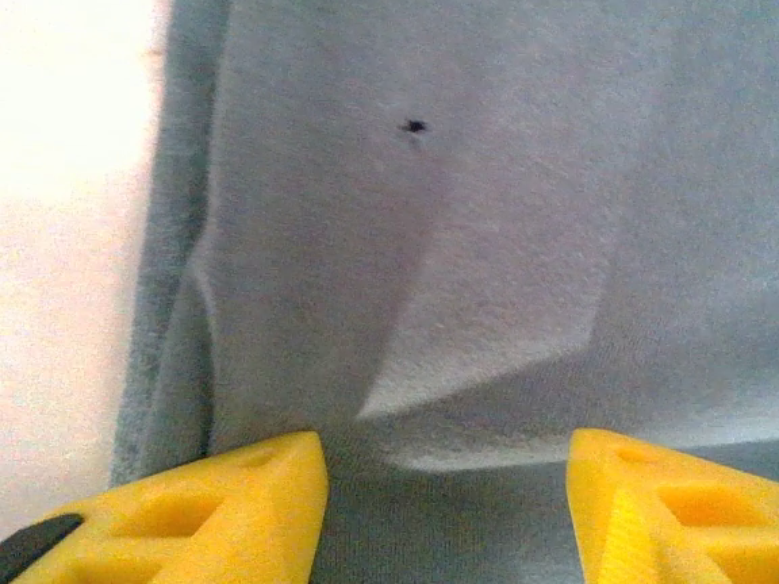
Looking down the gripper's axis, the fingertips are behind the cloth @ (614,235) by 3 centimetres.
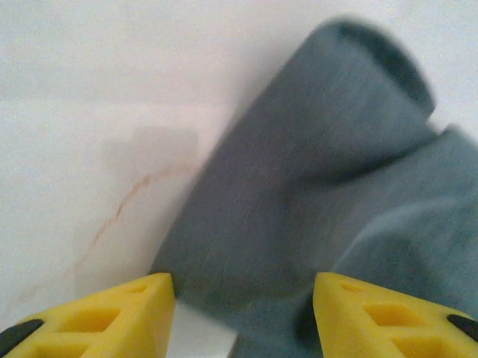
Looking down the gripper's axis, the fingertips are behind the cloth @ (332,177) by 2 centimetres.
